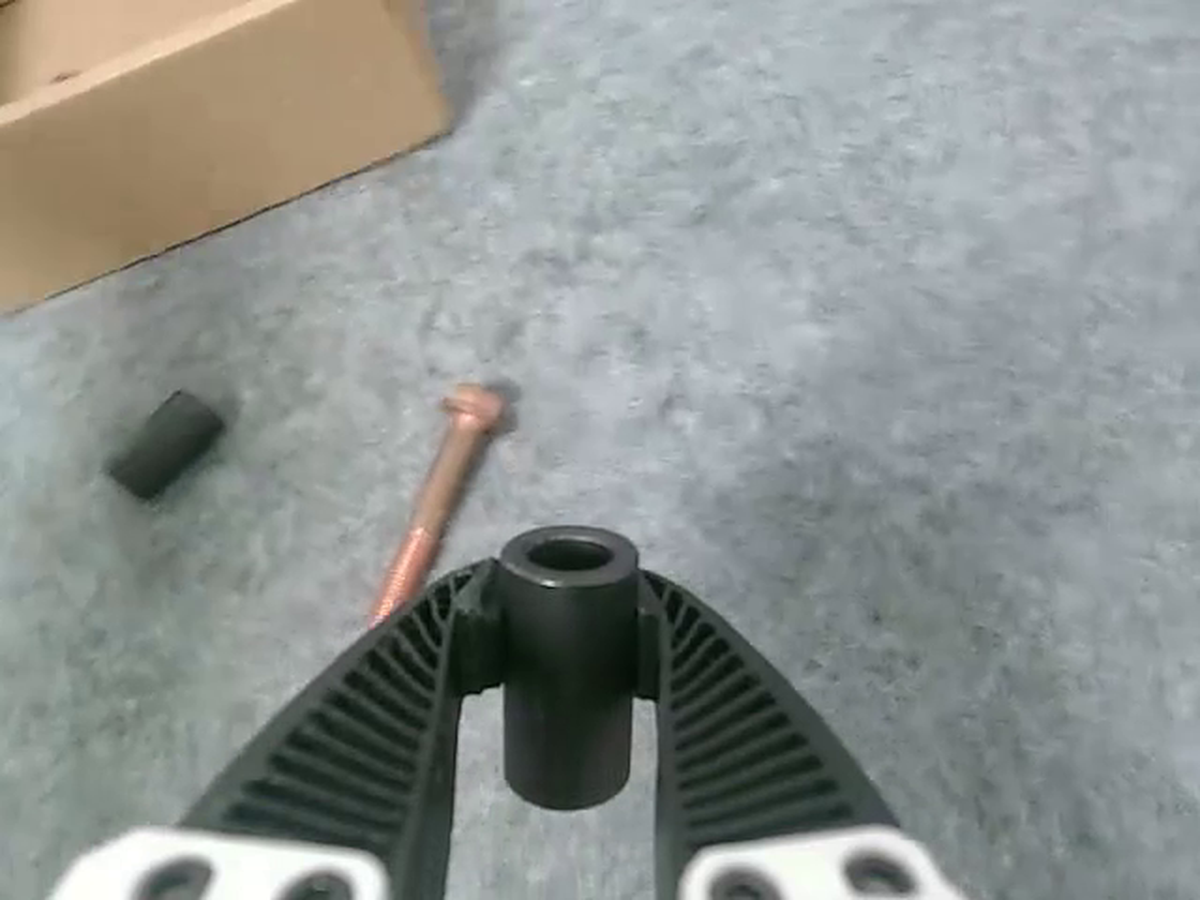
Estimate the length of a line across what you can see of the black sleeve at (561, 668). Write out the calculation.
Real size ≈ 1.9 cm
Edges: (503, 668), (638, 668)
Size in pixels = 638 − 503 = 135 px
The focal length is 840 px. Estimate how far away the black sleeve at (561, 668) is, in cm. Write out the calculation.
Depth = focal length × real size ÷ size in pixels = 840 × 1.9 ÷ 135 = 11.8 cm
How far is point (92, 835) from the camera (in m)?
0.229
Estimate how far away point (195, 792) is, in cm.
23.0
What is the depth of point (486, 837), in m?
0.213
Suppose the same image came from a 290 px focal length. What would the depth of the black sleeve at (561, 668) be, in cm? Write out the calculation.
Depth = focal length × real size ÷ size in pixels = 290 × 1.9 ÷ 135 = 4.1 cm
